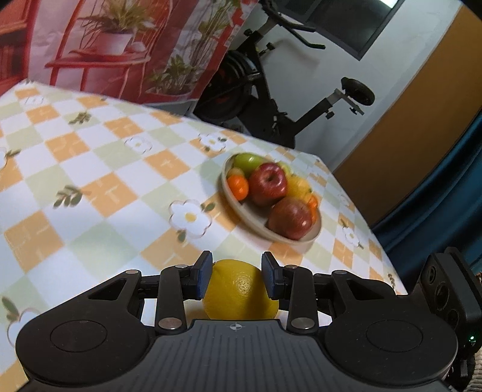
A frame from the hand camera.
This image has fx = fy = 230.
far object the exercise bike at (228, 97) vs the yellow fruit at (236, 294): exercise bike
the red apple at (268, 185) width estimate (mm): 56
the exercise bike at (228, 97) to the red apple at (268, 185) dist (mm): 1161
